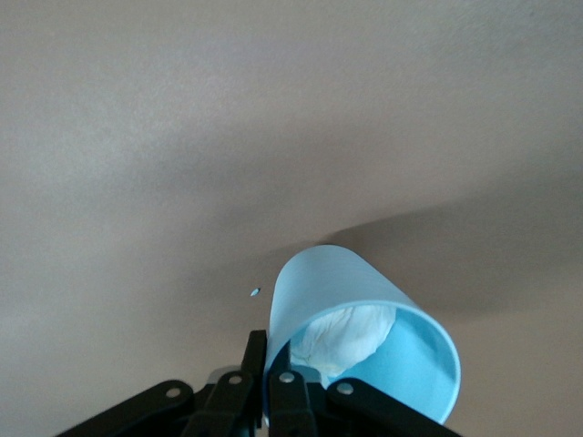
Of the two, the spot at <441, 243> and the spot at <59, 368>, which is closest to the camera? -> spot at <441, 243>
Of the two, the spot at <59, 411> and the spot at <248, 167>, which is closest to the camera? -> spot at <248, 167>
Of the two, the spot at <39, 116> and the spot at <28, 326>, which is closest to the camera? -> spot at <39, 116>
